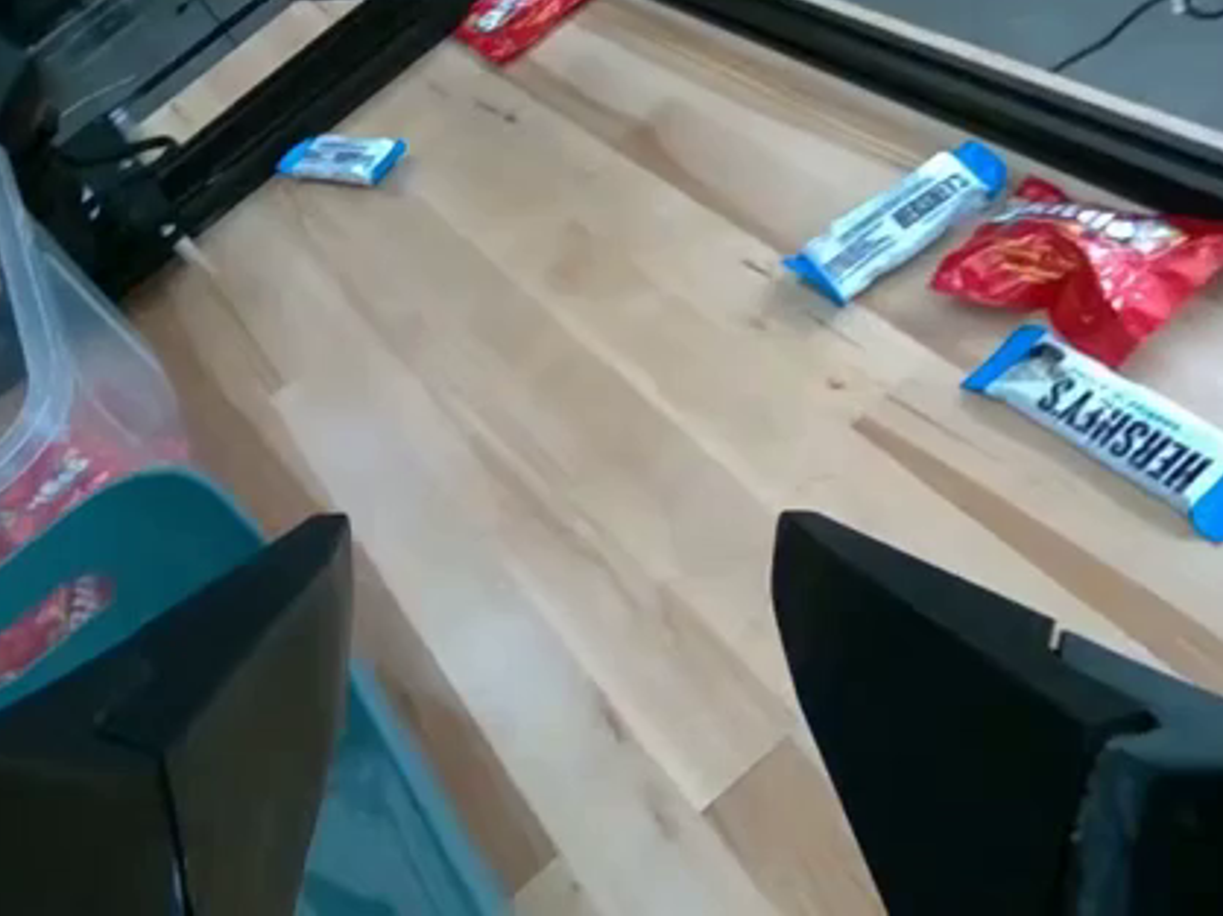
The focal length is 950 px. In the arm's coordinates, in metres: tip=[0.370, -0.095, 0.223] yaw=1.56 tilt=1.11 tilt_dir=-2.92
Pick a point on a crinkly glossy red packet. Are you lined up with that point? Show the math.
Crinkly glossy red packet: at (1107, 267)
Spot straight below the gripper: below the picture
Gap right in the picture ≈ 0.133 m
Gap up in the picture ≈ 0.189 m
Picture right, in the arm's axes = (cos(yaw), sin(yaw)) = (cos(1.56), sin(1.56)) = (0.011, 1.000)
Picture up, in the arm's axes = (-sin(yaw), cos(yaw)) = (-1.000, 0.011)
Move = gap right * picture right + gap up * picture up = 0.133 * (0.011, 1.000) + 0.189 * (-1.000, 0.011) = (-0.188, 0.135) m
New position = tip + move = (0.370, -0.095) + (-0.188, 0.135) = (0.182, 0.040) m
Length of the move = sqrt((-0.188)^2 + 0.135^2) = 0.231 m
Lined up (within 0.02 m)? 0.231 >= 0.02, so no
